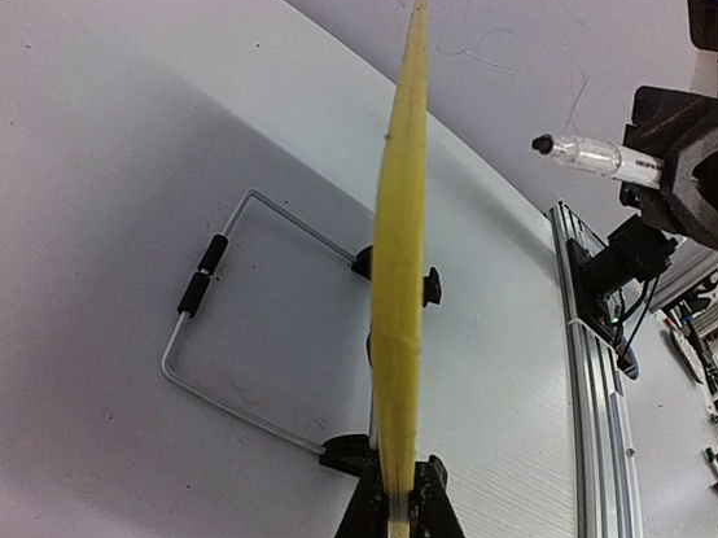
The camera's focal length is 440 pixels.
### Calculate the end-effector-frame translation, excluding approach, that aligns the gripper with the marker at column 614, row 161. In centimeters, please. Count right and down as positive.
+5.5, -6.4

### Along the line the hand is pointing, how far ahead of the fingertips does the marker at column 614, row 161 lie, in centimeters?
4.3

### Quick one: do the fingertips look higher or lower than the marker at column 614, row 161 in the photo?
lower

